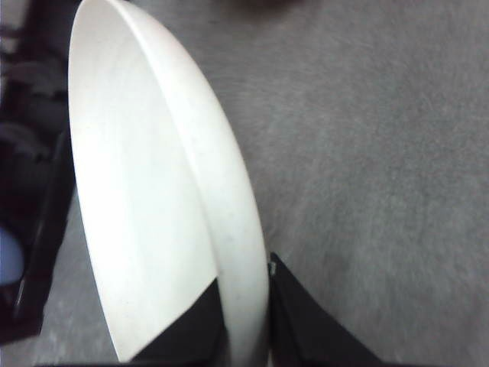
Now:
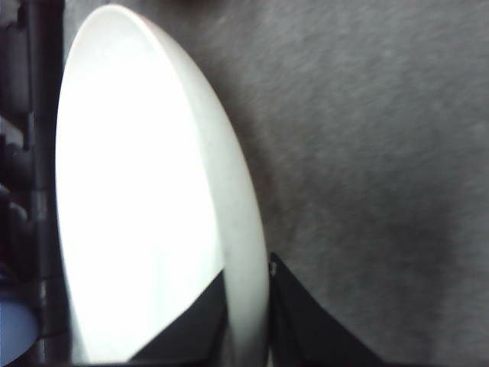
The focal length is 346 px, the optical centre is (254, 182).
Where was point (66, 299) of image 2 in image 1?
[54, 246]
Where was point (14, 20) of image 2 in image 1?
out of view
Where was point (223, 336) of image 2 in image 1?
on the gripper
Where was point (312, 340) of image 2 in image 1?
on the gripper
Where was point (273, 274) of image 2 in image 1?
on the gripper
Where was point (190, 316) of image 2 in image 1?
on the gripper
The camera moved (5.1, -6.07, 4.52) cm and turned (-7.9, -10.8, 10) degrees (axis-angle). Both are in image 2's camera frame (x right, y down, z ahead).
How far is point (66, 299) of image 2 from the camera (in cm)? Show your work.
Match in image 1: (54, 246)
Lens distortion: small
Corrected for the turn = (54, 246) rotated by (7.9, 10.8, -10) degrees = (145, 219)
Disparity in y = 219 - 299 = -80 px
Pixels from centre = 219 - 182 = 37 px
Depth = (focal length · move down - pixels from centre · move ahead) / disparity = (346 · (-6.07) - 37 · 4.52) / (-80) = (-2100.22 - 167.24) / (-80) = -2267.46 / (-80) = 28.3 cm
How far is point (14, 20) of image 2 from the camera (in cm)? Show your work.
Match in image 1: out of view, so can't triangulate
Estimated depth ≈ 22.9 cm
